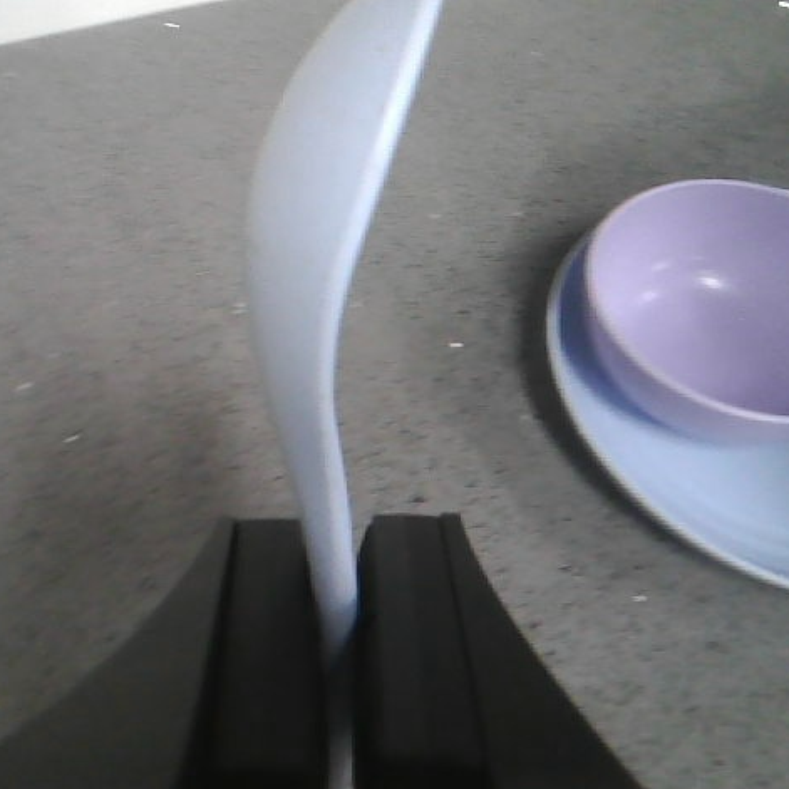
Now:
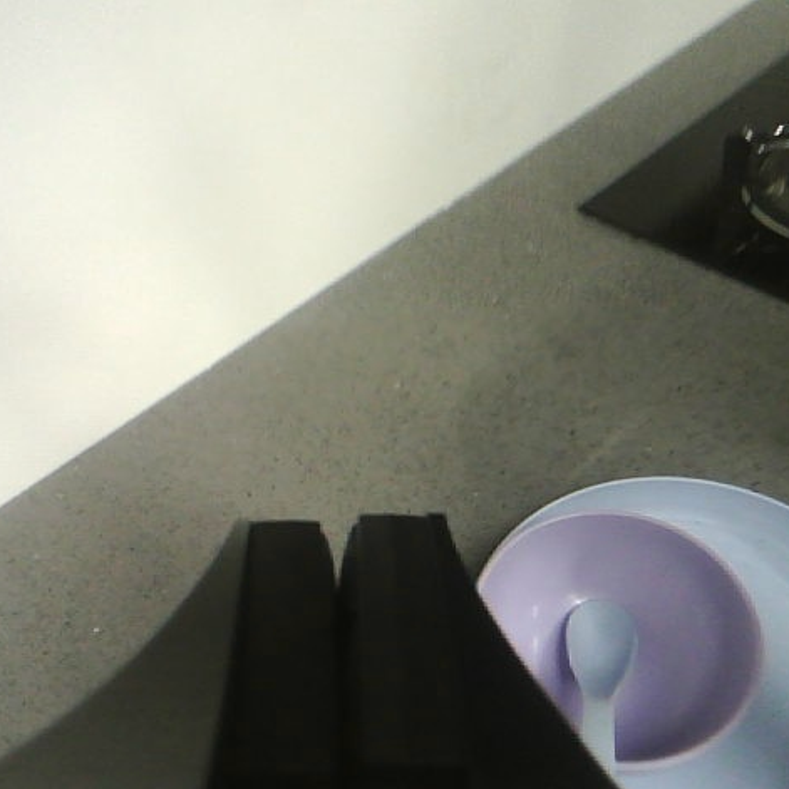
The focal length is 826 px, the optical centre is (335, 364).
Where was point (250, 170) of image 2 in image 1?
out of view
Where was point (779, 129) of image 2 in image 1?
out of view
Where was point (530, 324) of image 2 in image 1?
[693, 36]
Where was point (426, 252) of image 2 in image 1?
out of view
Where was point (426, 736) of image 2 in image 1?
on the gripper
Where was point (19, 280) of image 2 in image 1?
out of view
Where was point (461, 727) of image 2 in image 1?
on the gripper
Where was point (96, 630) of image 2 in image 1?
[133, 171]
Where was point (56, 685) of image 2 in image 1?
[77, 205]
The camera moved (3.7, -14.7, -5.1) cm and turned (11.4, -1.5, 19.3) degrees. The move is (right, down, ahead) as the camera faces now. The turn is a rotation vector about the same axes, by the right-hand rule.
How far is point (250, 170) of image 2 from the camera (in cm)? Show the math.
Same point in image 1: out of view, so can't triangulate
Depth by eye ≈ 63.5 cm
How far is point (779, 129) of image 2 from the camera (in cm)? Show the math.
Same point in image 1: out of view, so can't triangulate
Depth by eye ≈ 66.6 cm
